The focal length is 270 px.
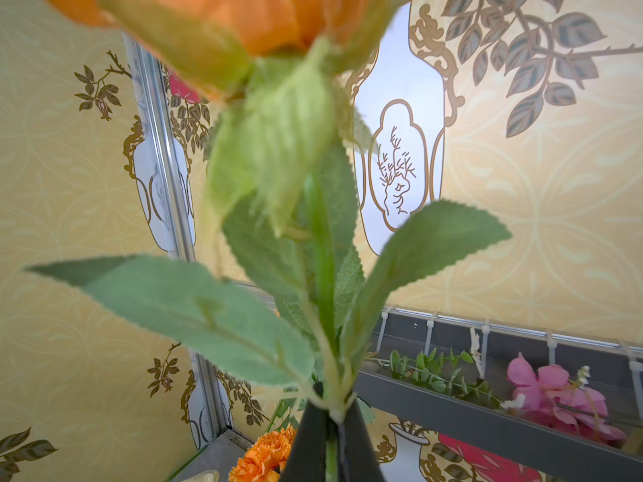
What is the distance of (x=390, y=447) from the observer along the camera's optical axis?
464 mm

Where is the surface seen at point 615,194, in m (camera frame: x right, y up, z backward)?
(0.290, 0.043, -0.260)

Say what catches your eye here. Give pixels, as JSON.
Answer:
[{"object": "orange rose", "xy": [266, 21]}]

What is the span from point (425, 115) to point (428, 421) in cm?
31.5

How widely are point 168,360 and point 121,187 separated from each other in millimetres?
399

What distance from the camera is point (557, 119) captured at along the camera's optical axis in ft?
0.90

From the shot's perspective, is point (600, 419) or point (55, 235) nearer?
point (600, 419)

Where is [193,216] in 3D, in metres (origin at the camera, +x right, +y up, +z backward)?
(-0.299, 0.054, -0.641)

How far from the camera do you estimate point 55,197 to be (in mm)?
494

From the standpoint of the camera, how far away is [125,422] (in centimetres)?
60.8

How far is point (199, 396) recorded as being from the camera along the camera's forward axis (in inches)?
29.54

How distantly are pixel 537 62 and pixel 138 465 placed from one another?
0.99m

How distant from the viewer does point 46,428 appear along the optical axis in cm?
50.5

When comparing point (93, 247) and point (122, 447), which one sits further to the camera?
point (122, 447)

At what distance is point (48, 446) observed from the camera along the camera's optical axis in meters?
0.51

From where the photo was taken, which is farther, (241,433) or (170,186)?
(241,433)

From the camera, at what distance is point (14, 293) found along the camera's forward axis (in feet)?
1.52

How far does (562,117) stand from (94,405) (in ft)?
2.89
